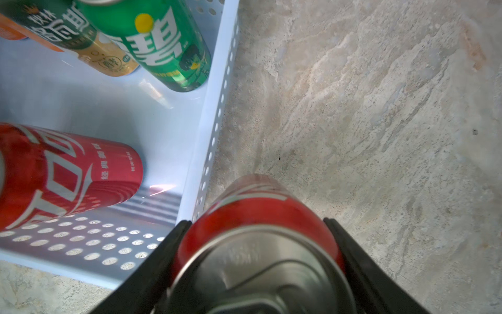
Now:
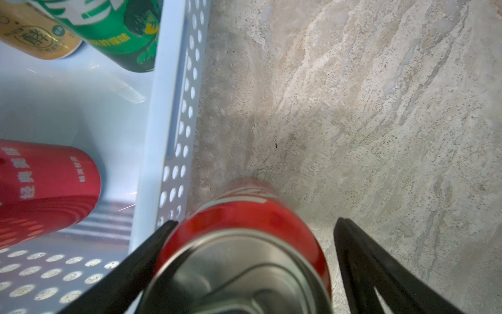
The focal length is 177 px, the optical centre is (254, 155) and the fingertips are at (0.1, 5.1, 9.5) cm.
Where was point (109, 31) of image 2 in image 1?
[168, 69]
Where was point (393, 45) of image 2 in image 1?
[382, 86]
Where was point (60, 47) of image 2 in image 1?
[125, 69]
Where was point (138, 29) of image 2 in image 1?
[187, 66]
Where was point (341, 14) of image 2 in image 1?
[341, 58]
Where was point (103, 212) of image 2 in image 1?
[142, 196]
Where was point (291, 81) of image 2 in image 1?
[296, 108]
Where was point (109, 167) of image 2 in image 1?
[149, 162]
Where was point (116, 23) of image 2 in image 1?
[174, 64]
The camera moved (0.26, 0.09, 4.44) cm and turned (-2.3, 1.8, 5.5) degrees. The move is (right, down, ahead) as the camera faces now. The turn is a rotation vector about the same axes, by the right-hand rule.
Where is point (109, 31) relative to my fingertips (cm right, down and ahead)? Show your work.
In image 1: (168, 69)
Lens distortion: small
With the camera's turn undone = (168, 69) rotated by (2.3, -1.8, -5.5) degrees = (151, 68)
Parallax in x = 151 - 109 = 42 px
Pixels from centre = 151 - 254 = -103 px
Depth = (focal length * move right - pixels from centre * move ahead) / parallax = (177 * 0.26 - (-103) * 4.44) / 42 = (46.02 - (-457.32)) / 42 = 503.34 / 42 = 12.0 cm
Right of the camera ~ -9.9 cm
Down from the camera ~ -7.8 cm
From the fingertips = (right, down, depth) - fingertips = (-9.9, -7.8, 12.0) - (0.1, 5.1, 9.5) = (-10.0, -12.9, 2.5) cm
Between the fingers? no
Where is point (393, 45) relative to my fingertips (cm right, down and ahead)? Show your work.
In image 1: (382, 86)
Lens distortion: small
With the camera's turn undone = (382, 86) rotated by (2.3, -1.8, -5.5) degrees = (368, 68)
Parallax in x = 368 - 393 = -25 px
Pixels from centre = 368 - 254 = 114 px
Depth = (focal length * move right - pixels from centre * move ahead) / parallax = (177 * 0.26 - 114 * 4.44) / (-25) = (46.02 - 506.16) / (-25) = -460.14 / (-25) = 18.4 cm
Right of the camera ~ 14.5 cm
Down from the camera ~ -10.6 cm
From the fingertips = (right, down, depth) - fingertips = (14.5, -10.6, 18.4) - (0.1, 5.1, 9.5) = (14.4, -15.7, 8.9) cm
Between the fingers? no
